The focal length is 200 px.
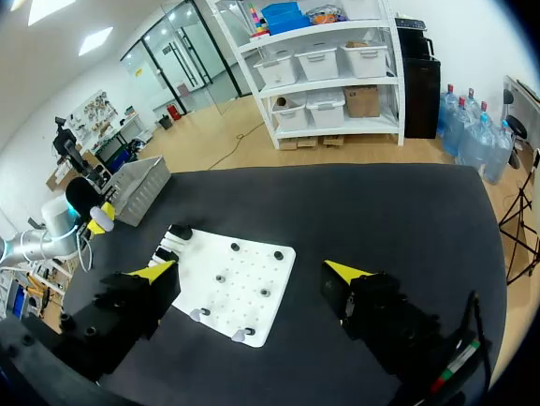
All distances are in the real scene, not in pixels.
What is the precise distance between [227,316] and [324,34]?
1.873 metres

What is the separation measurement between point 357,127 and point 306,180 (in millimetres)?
1324

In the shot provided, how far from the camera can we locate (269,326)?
9.02 inches

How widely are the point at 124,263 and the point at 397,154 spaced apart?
172.8cm

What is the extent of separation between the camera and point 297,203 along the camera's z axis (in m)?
0.356

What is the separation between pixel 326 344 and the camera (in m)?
0.194

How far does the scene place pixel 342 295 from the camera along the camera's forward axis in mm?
80

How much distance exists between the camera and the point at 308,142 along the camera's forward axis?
1669 millimetres

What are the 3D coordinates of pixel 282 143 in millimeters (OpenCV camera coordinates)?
(118, -551, 1800)

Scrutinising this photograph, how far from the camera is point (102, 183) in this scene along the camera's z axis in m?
1.664

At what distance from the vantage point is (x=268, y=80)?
4.296 feet

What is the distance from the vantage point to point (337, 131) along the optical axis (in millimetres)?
1471

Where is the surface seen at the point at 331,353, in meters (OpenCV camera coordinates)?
(0.079, 0.185, 0.184)

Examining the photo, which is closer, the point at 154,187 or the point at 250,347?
the point at 250,347

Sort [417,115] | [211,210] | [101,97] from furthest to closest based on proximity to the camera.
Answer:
[101,97]
[417,115]
[211,210]

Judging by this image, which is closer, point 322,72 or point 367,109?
point 322,72

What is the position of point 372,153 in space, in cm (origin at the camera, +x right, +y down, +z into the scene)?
(82.3, -38.4, 138.9)

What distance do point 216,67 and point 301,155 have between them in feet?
8.694

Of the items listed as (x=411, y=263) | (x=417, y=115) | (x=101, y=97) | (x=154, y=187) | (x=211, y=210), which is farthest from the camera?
(x=101, y=97)

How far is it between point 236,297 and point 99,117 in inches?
182.79

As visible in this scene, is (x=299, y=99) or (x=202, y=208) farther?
(x=299, y=99)

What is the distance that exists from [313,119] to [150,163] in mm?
1412

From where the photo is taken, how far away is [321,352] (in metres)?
0.189
